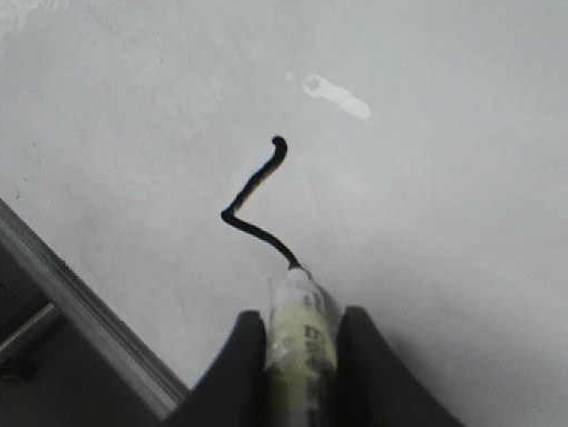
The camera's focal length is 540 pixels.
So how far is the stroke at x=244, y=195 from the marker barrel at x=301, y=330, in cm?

10.5

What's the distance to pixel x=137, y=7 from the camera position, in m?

0.225

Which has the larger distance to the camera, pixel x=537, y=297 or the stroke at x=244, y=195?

stroke at x=244, y=195

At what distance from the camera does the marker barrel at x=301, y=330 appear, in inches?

3.9

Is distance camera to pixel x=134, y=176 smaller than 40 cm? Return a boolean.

true

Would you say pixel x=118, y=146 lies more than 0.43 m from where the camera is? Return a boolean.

false

